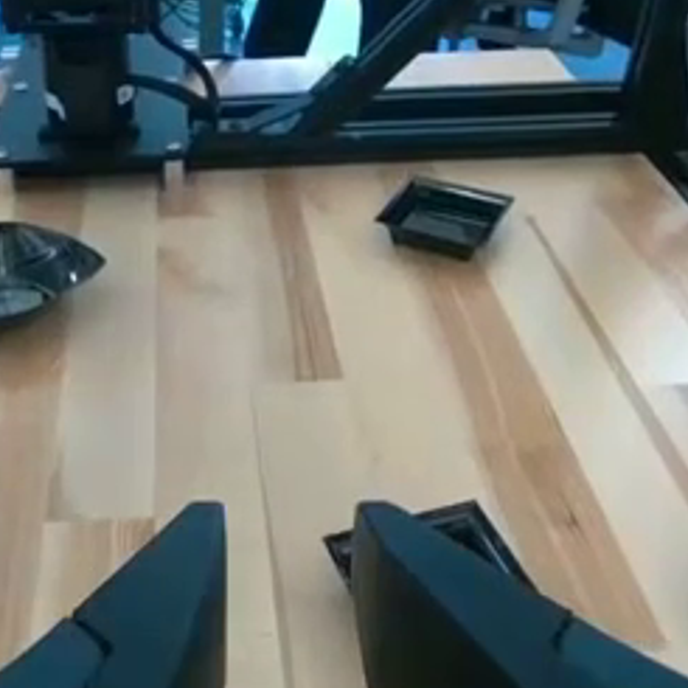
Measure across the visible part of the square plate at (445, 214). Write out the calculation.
Actual size ≈ 6.0 cm
Edges: (388, 206), (492, 229)
Size in the image = √((492 − 388)² + (229 − 206)²) = 107 px
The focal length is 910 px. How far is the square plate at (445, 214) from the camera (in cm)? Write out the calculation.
Depth = focal length × actual size / size in the image = 910 × 6.0 / 107 = 51.0 cm
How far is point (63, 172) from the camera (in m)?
0.575
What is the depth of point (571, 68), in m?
0.682
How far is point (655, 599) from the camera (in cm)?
32.6
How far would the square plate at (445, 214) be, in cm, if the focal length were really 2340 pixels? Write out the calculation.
Depth = focal length × actual size / size in the image = 2340 × 6.0 / 107 = 131.2 cm
